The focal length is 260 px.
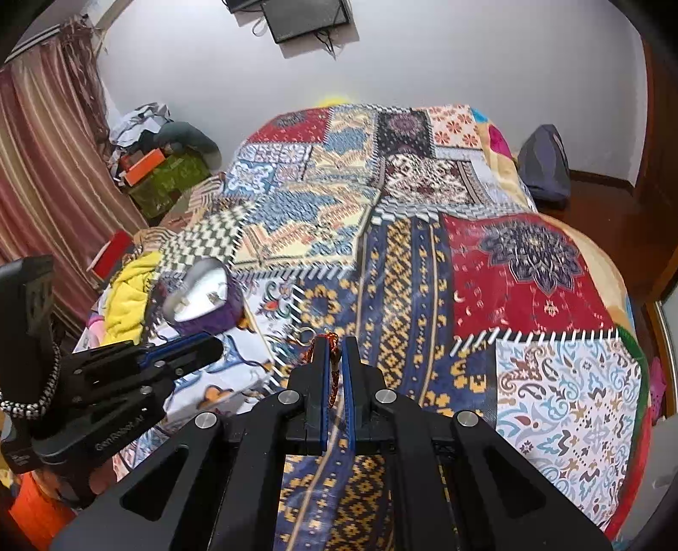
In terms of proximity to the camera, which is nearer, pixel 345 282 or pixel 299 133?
pixel 345 282

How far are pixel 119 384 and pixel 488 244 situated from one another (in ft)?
1.009

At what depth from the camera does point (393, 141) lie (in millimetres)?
580

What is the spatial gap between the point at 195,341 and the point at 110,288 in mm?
932

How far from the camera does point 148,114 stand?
3.594 ft

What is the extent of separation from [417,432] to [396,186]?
50.9 cm

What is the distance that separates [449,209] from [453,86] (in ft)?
3.927

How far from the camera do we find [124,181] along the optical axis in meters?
1.232

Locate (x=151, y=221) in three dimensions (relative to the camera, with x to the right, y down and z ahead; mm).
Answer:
(-1382, -406, 1564)

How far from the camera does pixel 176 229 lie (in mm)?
934

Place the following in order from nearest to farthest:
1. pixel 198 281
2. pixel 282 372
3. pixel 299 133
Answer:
pixel 282 372
pixel 198 281
pixel 299 133

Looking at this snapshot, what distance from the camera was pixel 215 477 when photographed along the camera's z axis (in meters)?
0.051

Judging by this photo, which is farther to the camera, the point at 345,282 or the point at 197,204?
the point at 197,204

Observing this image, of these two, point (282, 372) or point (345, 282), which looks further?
point (345, 282)

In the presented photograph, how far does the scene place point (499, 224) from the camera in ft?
0.803

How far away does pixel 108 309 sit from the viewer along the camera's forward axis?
0.469 metres

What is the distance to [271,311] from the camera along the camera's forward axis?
10.89 inches

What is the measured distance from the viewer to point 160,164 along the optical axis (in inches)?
49.13

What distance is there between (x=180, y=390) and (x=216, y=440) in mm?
215

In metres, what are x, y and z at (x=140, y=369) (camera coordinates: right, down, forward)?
(-0.133, 0.063, 0.132)

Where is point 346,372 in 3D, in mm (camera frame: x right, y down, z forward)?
(3, 37, 95)

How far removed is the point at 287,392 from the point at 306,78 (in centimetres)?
154.7

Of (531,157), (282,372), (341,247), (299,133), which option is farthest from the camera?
(531,157)
